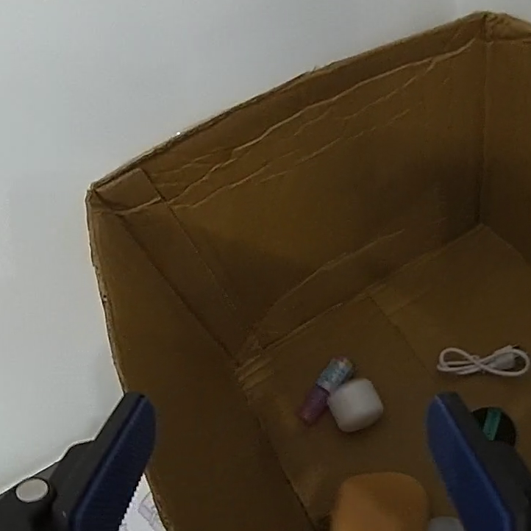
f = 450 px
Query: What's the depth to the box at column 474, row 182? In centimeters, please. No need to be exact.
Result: 35cm, roughly.
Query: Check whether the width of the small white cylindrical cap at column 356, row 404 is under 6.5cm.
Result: Yes
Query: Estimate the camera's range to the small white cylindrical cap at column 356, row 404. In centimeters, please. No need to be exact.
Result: That's 30cm.
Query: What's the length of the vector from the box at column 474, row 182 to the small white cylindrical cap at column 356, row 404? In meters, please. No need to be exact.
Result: Around 0.21m, point to point.
